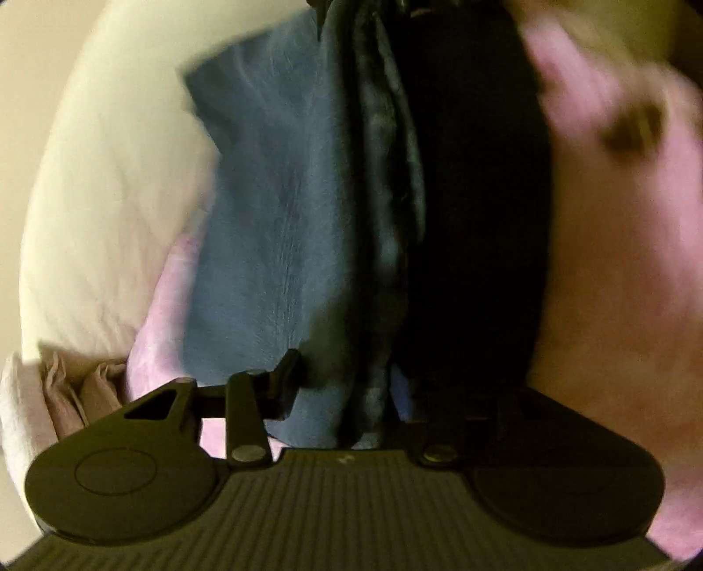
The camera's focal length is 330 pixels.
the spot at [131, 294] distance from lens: 40.7 cm
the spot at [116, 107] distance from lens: 25.4 cm
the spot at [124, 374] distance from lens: 48.2 cm
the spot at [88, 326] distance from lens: 41.0 cm
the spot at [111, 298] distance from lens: 39.6 cm
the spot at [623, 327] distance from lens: 12.2 cm
